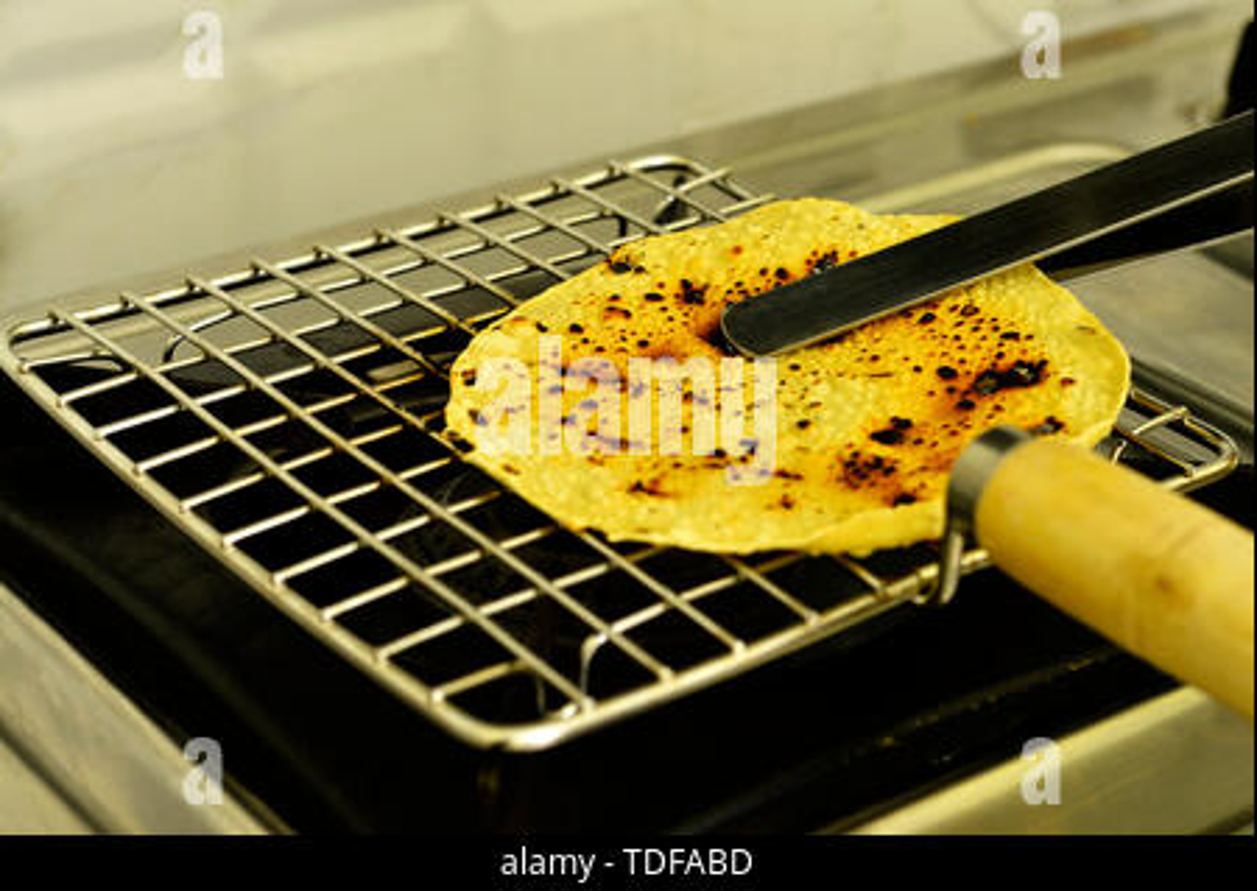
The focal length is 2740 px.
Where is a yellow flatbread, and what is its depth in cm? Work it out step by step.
Pixel: (789, 434)
Endpoints: (448, 411), (1124, 367)
Apparent size = √((1124 - 448)² + (411 - 367)²) = 677 px
Physical size ≈ 14.3 cm
Depth = focal length · physical size / apparent size = 2740 · 14.3 / 677 = 57.9 cm
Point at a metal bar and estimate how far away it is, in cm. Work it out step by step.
Pixel: (325, 504)
Endpoints: (68, 319), (582, 705)
Apparent size = √((582 - 68)² + (705 - 319)²) = 643 px
Physical size ≈ 11.9 cm
Depth = focal length · physical size / apparent size = 2740 · 11.9 / 643 = 50.7 cm
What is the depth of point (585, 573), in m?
0.526
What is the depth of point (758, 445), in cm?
56.6
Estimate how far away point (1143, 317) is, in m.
0.743
